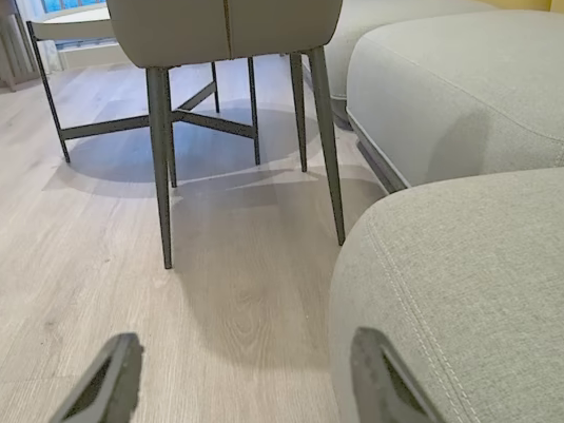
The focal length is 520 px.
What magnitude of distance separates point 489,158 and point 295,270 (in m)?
0.418

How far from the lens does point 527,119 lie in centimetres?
70.1

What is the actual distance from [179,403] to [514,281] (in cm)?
53.1

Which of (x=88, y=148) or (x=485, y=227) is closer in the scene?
(x=485, y=227)

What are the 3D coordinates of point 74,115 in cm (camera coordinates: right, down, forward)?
(-96.4, -44.5, 236.6)

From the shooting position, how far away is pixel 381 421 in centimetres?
8.6

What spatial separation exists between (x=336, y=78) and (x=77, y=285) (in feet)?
3.480

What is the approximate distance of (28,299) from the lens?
3.338 feet

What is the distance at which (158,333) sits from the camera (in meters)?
0.879

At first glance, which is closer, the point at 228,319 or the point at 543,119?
the point at 543,119

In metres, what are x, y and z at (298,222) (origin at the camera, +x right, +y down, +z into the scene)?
(0.037, 0.025, 1.201)

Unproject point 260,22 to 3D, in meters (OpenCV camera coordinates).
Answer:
(-0.039, -0.329, 0.934)

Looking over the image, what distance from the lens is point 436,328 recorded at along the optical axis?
35.8 cm

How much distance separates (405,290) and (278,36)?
67.2 centimetres

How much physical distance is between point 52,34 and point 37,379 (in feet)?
3.703

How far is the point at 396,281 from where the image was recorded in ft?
1.407

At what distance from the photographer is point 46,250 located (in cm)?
119.9

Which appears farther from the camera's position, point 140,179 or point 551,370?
point 140,179

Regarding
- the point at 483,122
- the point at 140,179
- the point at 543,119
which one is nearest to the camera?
the point at 543,119

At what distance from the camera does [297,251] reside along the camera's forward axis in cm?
108.0

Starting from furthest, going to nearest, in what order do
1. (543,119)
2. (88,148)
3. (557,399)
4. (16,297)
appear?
(88,148) → (16,297) → (543,119) → (557,399)

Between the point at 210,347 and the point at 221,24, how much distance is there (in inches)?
21.92

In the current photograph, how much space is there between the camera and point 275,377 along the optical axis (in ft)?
2.497
